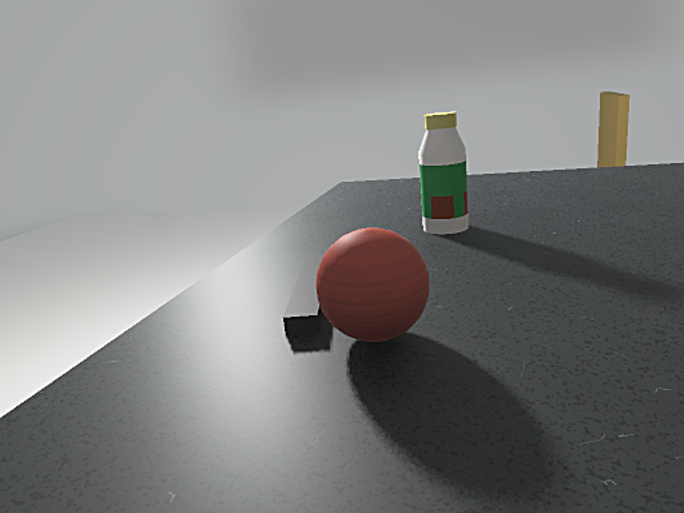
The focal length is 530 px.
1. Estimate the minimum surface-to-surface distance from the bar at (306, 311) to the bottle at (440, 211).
122 millimeters.
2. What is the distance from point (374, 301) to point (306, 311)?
70 millimeters.
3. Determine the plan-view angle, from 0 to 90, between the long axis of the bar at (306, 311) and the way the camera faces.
5°.
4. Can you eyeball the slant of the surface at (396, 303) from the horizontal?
89°.
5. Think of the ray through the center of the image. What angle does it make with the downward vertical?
73°.
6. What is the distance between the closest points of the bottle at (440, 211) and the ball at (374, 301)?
190 millimeters.
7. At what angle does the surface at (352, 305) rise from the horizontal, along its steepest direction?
89°.
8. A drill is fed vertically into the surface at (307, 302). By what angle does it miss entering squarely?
0°.
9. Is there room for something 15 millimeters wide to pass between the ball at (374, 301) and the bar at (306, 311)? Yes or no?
No.
